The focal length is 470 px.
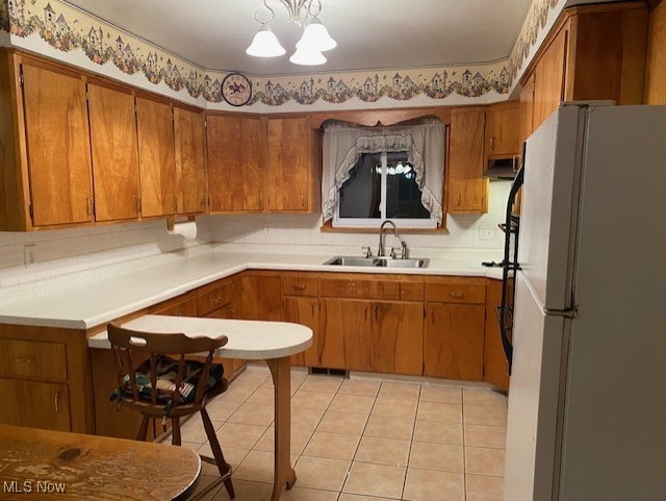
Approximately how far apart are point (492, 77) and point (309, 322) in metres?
2.33

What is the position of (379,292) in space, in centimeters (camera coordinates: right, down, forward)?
(35, 31, 358)

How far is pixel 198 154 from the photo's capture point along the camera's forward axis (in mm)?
3748

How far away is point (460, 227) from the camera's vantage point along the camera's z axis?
402cm

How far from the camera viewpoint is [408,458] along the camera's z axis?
8.54ft

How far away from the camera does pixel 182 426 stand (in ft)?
9.71

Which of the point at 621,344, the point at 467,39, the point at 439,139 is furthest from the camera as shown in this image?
the point at 439,139

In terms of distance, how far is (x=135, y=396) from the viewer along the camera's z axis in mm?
1954

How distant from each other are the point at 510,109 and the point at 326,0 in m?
1.75

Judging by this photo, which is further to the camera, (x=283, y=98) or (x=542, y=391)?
(x=283, y=98)

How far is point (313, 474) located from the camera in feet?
8.04

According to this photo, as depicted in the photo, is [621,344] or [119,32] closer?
[621,344]

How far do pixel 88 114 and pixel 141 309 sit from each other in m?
1.12

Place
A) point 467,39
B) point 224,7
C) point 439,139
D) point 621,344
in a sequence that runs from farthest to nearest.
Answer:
1. point 439,139
2. point 467,39
3. point 224,7
4. point 621,344

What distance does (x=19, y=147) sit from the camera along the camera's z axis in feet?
7.29

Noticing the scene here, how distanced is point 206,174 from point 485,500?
2984 mm

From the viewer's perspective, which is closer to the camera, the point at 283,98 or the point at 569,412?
the point at 569,412

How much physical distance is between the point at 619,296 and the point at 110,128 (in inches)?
108

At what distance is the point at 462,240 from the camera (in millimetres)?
4031

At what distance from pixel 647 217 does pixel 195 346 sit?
154 cm

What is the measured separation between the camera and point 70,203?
2.52 meters

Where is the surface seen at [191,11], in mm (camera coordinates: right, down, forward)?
(-774, -1309, 2607)

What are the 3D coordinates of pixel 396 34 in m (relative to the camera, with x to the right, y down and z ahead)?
(0.40, -1.35, 2.98)
